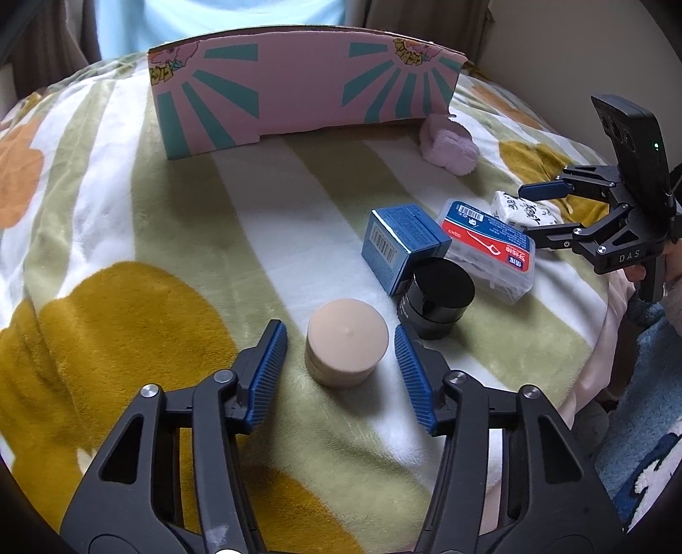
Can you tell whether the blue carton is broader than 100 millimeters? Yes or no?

no

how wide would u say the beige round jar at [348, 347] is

It's about 31 millimeters across.

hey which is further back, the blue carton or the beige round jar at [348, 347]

That's the blue carton.

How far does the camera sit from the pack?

It's roughly 181 millimeters from the lens.

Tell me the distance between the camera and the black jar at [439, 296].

The depth is 118 millimeters.

